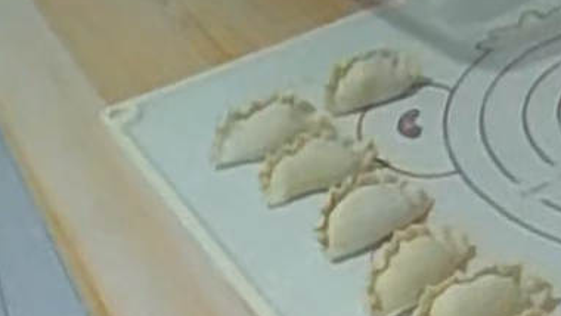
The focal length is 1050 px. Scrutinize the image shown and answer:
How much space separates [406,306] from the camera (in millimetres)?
423

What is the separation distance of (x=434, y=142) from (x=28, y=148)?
219 mm

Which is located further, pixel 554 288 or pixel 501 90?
pixel 501 90

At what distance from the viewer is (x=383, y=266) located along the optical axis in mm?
432

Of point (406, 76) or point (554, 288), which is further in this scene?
point (406, 76)

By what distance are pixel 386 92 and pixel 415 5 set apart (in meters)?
0.098

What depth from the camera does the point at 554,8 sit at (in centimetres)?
61.4

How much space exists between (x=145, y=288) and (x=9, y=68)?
0.723 feet

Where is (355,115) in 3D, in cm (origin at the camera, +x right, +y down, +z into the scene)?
(4.0, -2.2, 55.7)

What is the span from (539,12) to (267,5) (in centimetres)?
17.9

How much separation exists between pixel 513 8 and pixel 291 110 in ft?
0.549

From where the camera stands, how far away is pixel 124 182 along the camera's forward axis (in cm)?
55.0

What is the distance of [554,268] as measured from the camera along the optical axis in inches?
16.94

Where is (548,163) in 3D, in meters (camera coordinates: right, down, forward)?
(0.128, 0.002, 0.496)

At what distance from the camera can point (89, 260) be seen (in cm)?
48.7

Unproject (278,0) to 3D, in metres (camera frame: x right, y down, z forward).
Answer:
(-0.001, -0.102, 0.698)

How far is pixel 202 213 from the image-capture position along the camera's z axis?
50.9 cm

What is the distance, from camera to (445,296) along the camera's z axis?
0.406 m

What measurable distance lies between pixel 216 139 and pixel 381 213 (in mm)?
102

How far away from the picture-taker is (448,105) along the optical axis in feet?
1.828
